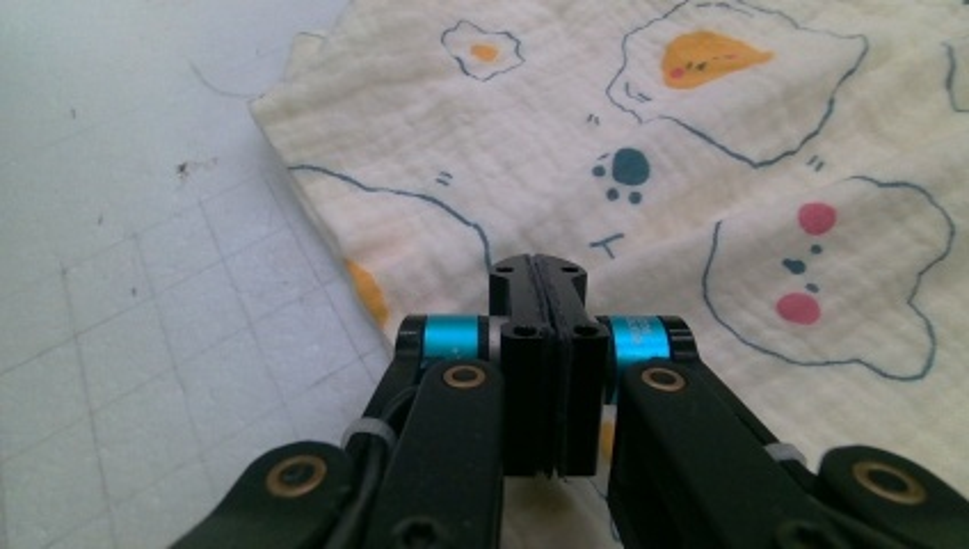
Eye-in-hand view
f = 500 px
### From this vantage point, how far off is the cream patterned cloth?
138mm.

